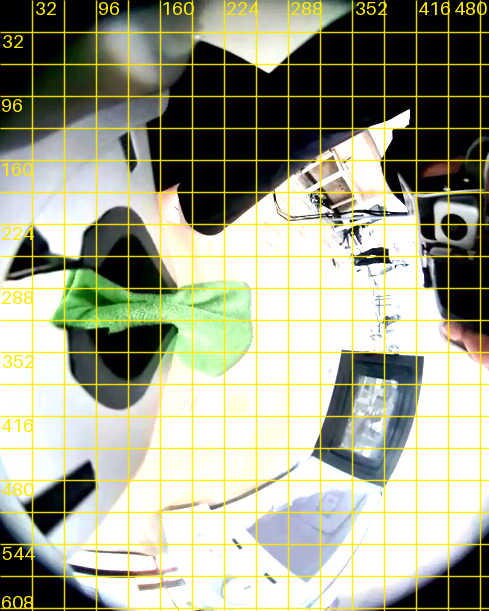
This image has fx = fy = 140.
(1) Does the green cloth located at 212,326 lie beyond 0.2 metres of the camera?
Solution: No.
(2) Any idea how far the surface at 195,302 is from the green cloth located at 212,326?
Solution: 0.023 metres.
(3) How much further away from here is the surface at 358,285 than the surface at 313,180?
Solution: 0.872 metres.
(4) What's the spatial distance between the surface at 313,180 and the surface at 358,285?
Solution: 2.596 metres.
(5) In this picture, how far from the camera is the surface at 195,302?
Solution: 0.110 metres.
